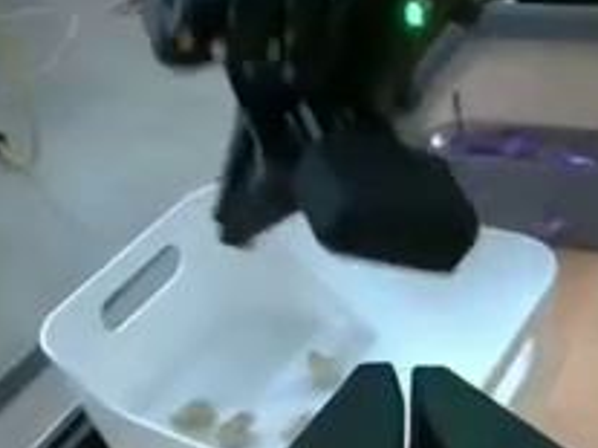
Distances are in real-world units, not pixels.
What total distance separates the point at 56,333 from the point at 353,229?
172 millimetres

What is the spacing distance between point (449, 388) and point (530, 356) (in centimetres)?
28.2

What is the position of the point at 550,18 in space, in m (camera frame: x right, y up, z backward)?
(0.167, 0.136, -0.620)

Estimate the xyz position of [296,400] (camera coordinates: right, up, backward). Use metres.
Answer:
(-0.001, -0.085, -0.448)

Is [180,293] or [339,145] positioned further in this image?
[180,293]

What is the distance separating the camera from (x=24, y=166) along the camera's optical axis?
103.49 inches

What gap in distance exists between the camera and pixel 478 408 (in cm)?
9.1

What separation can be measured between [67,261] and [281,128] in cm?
192.4

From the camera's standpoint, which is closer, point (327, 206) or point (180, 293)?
point (327, 206)

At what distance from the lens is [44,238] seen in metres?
2.30

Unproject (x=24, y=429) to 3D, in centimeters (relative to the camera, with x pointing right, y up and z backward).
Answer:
(-51.3, -38.5, -175.3)

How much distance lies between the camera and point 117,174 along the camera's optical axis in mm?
2486

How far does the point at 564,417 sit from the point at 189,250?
19.8 centimetres

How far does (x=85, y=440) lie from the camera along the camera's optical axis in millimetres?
439

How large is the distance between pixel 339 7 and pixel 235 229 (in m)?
0.12

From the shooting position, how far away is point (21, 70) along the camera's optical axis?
3.22 meters

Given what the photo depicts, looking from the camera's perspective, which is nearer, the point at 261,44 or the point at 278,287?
the point at 261,44

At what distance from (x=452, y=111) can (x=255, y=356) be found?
0.26 meters

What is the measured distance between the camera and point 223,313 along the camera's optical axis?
0.49 meters

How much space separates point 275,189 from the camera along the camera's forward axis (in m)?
0.38

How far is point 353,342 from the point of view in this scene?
472mm
